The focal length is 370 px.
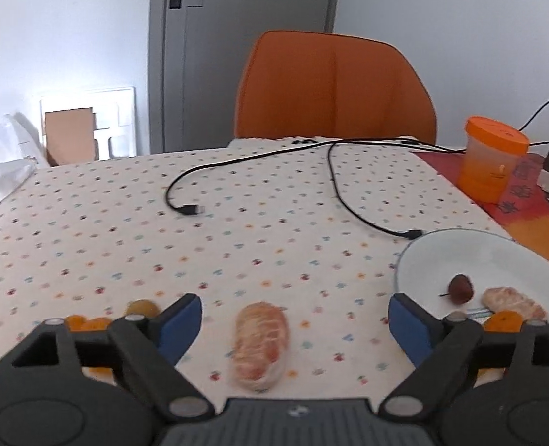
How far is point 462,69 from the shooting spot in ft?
3.226

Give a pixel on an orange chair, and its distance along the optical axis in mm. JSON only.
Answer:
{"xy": [333, 85], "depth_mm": 776}

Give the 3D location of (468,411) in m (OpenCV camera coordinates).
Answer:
(0.034, 0.035, 0.053)

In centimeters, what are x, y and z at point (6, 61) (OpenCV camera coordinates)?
(-122.7, -70.7, 120.1)

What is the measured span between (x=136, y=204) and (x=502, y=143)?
476 mm

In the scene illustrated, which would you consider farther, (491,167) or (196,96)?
(196,96)

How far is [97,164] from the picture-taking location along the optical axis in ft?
1.532

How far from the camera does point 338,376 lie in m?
0.240

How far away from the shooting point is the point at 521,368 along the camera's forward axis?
64 millimetres

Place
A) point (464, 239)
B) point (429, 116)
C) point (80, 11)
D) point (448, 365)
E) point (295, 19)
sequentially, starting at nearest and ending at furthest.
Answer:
point (448, 365), point (464, 239), point (429, 116), point (80, 11), point (295, 19)

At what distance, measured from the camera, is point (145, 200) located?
1.321 ft

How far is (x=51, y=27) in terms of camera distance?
3.977 feet

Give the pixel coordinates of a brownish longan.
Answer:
(140,307)

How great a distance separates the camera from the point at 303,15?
5.143ft

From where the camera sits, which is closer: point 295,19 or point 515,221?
point 515,221

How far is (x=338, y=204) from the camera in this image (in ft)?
1.405

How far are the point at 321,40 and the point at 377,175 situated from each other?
1.389 ft

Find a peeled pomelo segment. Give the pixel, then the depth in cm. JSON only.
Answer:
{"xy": [259, 346], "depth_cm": 23.8}

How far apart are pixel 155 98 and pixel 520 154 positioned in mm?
1529

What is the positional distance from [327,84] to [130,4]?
1.121m
